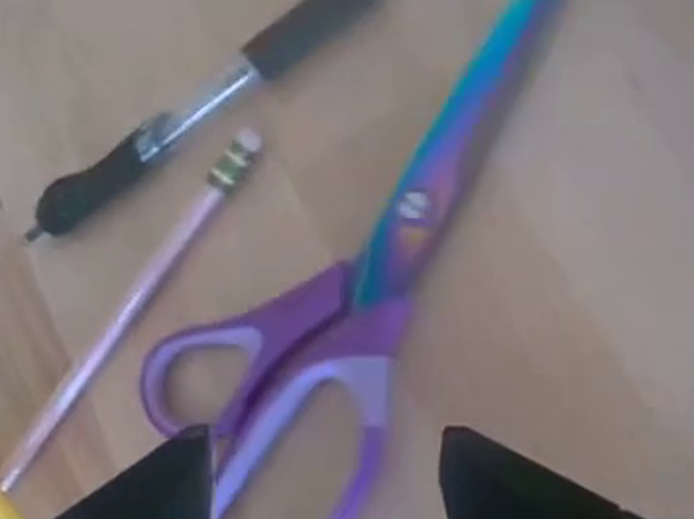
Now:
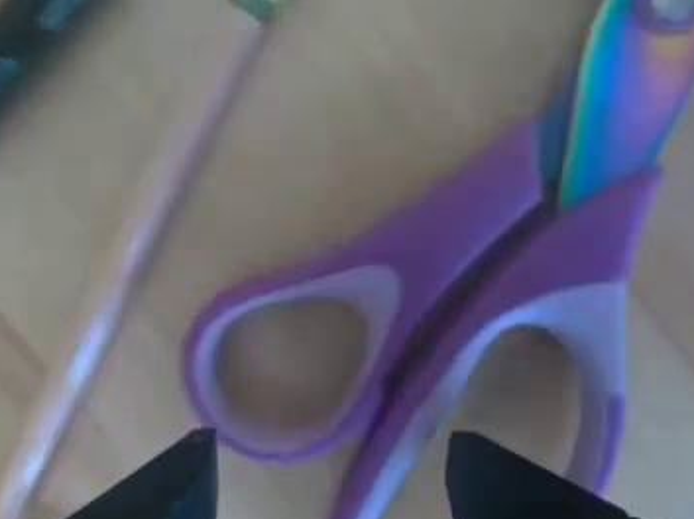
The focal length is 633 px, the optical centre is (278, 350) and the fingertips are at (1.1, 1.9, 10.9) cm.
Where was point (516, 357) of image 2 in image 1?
[327, 398]
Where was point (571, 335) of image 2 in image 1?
[352, 387]
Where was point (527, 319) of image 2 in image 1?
[330, 373]
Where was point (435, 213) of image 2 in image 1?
[286, 303]
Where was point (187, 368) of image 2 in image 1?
[143, 377]
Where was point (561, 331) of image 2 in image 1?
[347, 384]
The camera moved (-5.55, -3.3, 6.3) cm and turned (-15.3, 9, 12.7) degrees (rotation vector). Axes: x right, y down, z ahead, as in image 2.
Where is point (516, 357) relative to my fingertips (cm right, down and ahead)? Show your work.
In image 1: (327, 398)
Lens distortion: small
With the camera's turn undone = (327, 398) rotated by (15.3, -9, -12.7) degrees = (218, 227)
Shift in x = 218 − 516 = -298 px
Pixels from centre = 218 − 278 = -60 px
Depth = (focal length × move right − pixels from centre × move ahead) / shift = (633 × (-5.55) − (-60) × 6.3) / (-298) = (-3513.15 − (-378)) / (-298) = -3135.15 / (-298) = 10.5 cm
Right of the camera = (x − centre x) × depth / focal length = (516 − 278) × 10.5 / 633 = 3.9 cm
Down from the camera = (y − centre y) × depth / focal length = (357 − 350) × 10.5 / 633 = 0.1 cm
From the fingertips = (right, down, depth) − fingertips = (3.9, 0.1, 10.5) − (1.1, 1.9, 10.9) = (2.8, -1.8, -0.4) cm
Between the fingers? maybe
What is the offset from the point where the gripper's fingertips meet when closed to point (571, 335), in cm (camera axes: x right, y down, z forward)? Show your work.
In image 1: (352, 387)
Lens distortion: small
With the camera's turn undone = (352, 387) rotated by (15.3, -9, -12.7) degrees = (240, 211)
Shift in x = 240 − 571 = -331 px
Pixels from centre = 240 − 278 = -38 px
Depth = (focal length × move right − pixels from centre × move ahead) / shift = (633 × (-5.55) − (-38) × 6.3) / (-331) = (-3513.15 − (-239.4)) / (-331) = -3273.75 / (-331) = 9.9 cm
Right of the camera = (x − centre x) × depth / focal length = (571 − 278) × 9.9 / 633 = 4.6 cm
Down from the camera = (y − centre y) × depth / focal length = (335 − 350) × 9.9 / 633 = -0.2 cm
From the fingertips = (right, down, depth) − fingertips = (4.6, -0.2, 9.9) − (1.1, 1.9, 10.9) = (3.5, -2.1, -1.0) cm
Between the fingers? no
